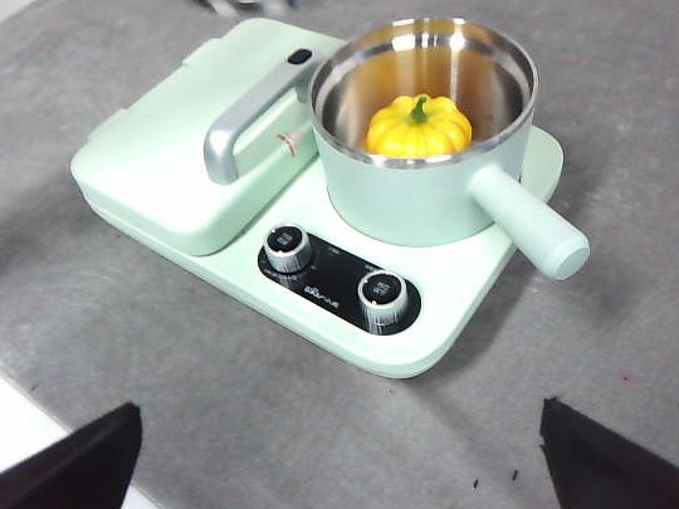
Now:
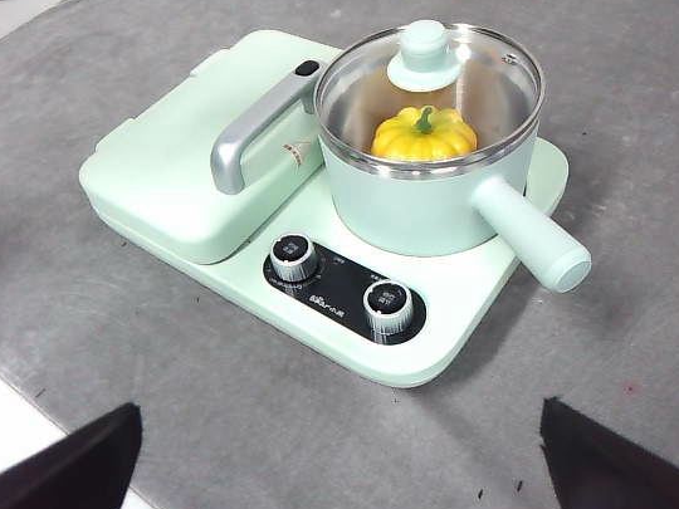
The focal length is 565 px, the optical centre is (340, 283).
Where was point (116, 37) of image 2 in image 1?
[107, 26]
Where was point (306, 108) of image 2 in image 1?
[299, 97]
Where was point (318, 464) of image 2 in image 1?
[314, 455]
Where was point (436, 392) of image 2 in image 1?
[432, 382]
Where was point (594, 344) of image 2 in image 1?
[588, 334]
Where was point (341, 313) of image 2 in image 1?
[336, 304]
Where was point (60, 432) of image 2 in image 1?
[58, 427]
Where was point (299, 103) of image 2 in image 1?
[292, 92]
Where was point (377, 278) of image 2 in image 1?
[372, 268]
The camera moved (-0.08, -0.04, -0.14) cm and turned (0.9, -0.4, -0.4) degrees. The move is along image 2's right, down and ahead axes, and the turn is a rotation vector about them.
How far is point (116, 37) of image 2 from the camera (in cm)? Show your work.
Match in image 1: (107, 26)
Lens distortion: small
Corrected for the turn = (107, 26) rotated by (-0.9, 0.4, 0.4) degrees = (115, 36)
Shift in x = 115 - 116 = -1 px, too small to triangulate
Depth by eye ≈ 77.6 cm
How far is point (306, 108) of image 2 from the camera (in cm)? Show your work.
Match in image 1: (299, 97)
Lens distortion: small
Corrected for the turn = (299, 97) rotated by (-0.9, 0.4, 0.4) degrees = (304, 107)
Shift in x = 304 - 306 = -2 px, too small to triangulate
Depth by eye ≈ 45.4 cm
